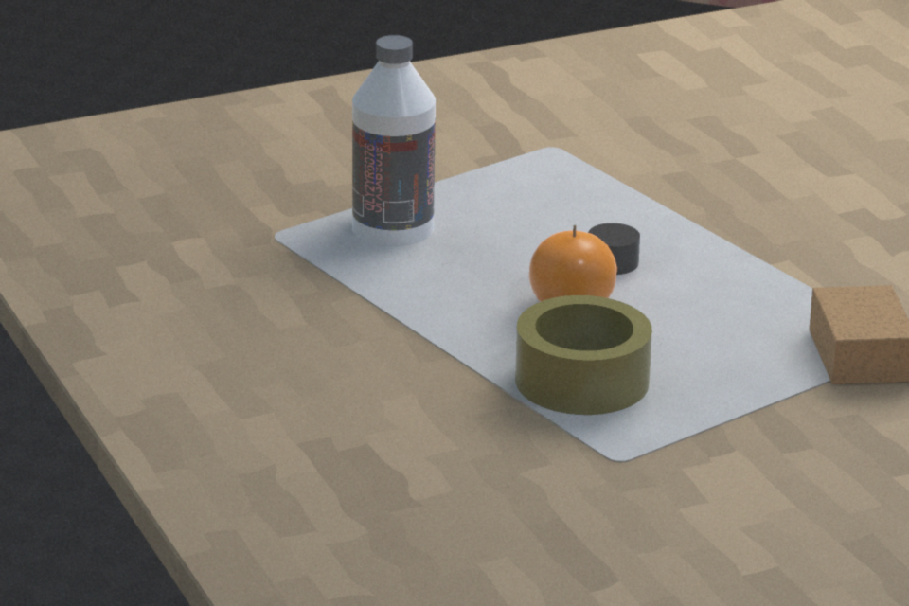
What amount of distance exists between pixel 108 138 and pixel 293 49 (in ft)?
8.304

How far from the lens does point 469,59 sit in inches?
112.86

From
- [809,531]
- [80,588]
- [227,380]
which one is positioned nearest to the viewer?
[809,531]

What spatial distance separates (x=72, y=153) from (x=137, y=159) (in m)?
0.060

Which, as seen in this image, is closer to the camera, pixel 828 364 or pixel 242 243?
pixel 828 364

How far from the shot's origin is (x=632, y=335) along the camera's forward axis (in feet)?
7.478

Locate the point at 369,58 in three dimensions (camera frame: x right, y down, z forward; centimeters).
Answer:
(-14.8, -42.7, 518.0)

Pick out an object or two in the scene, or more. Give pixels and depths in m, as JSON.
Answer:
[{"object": "box", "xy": [861, 333], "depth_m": 2.306}]

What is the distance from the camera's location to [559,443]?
223.2 centimetres

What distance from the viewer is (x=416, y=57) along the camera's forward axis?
518.7 cm

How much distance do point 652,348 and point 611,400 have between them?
0.109 meters

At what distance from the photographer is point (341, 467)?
7.208ft

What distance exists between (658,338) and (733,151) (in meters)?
0.369

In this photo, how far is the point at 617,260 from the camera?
246.5 centimetres

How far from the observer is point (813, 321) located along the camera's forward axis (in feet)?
7.781

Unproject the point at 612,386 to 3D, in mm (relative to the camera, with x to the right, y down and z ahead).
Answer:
(120, 64, 2260)

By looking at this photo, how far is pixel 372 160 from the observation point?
8.128 ft

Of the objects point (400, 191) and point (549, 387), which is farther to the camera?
point (400, 191)
